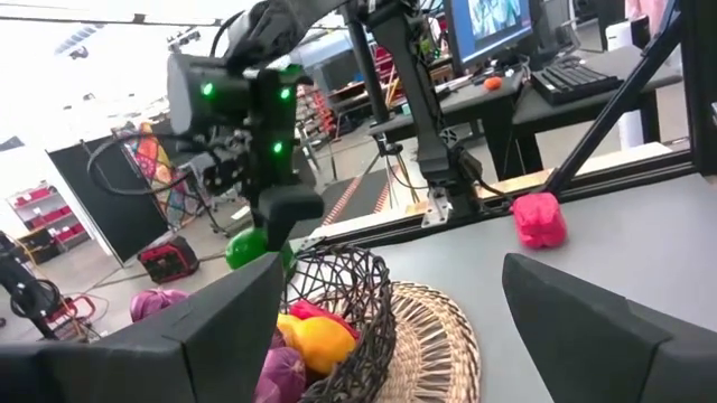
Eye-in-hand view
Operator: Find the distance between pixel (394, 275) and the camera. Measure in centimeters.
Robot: 60.1 cm.
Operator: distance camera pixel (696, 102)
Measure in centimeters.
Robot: Around 48.9 cm.
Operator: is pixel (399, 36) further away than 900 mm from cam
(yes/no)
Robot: No
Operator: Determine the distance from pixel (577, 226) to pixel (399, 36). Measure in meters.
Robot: 0.386 m or so.
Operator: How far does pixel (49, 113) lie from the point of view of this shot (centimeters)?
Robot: Depth: 420.8 cm.
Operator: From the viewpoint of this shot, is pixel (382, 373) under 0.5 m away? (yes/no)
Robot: Yes
